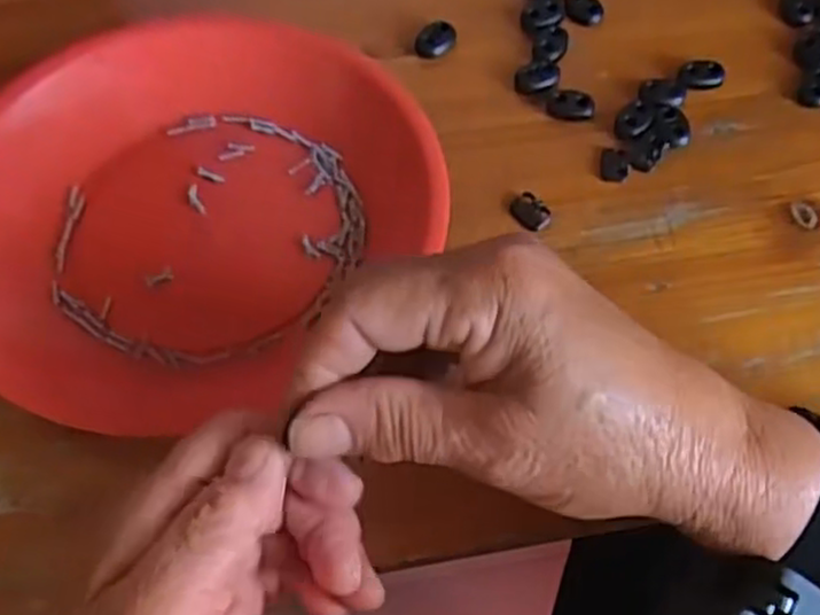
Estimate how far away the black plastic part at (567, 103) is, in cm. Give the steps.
Edge pixels: (545, 105), (595, 105)
Real size ≈ 2.3 cm
Size in pixels = 595 − 545 = 50 px
Focal length ≈ 830 px
Depth = focal length × real size / size in pixels = 830 × 2.3 / 50 = 38.2 cm
